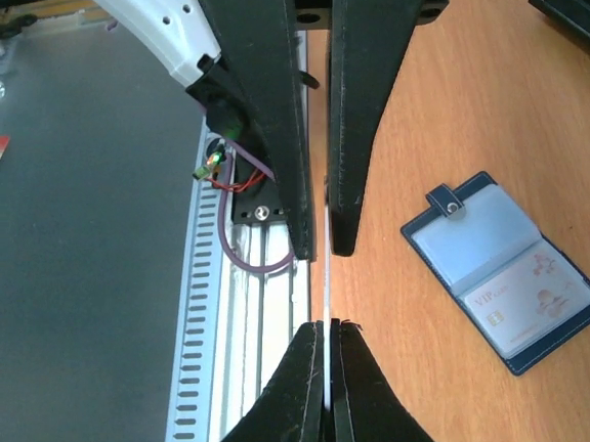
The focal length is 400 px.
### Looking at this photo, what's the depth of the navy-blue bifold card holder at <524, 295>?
about 34.0 cm

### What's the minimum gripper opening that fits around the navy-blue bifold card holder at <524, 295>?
about 9.8 cm

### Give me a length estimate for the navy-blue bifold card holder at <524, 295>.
about 16.6 cm

